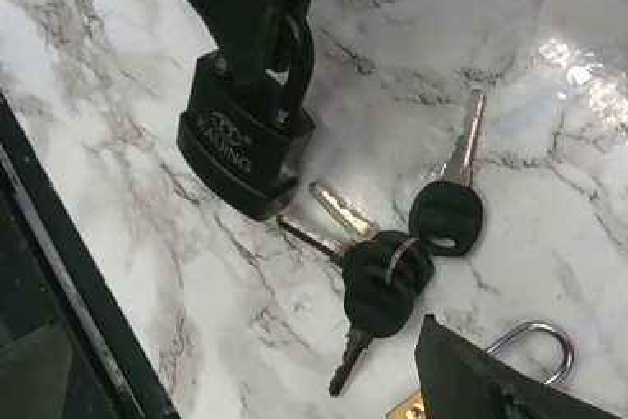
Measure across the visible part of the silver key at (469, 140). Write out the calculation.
Real size ≈ 3.3 cm
Endpoints: (454, 181), (486, 98)
Apparent size = √((486 − 454)² + (181 − 98)²) = 89 px
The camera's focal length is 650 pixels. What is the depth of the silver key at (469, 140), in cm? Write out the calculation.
Depth = focal length × real size ÷ apparent size = 650 × 3.3 ÷ 89 = 24.1 cm
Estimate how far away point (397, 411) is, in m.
0.25
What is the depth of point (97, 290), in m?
0.35
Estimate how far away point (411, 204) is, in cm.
25.7
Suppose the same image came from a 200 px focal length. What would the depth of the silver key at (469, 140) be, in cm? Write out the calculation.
Depth = focal length × real size ÷ apparent size = 200 × 3.3 ÷ 89 = 7.4 cm
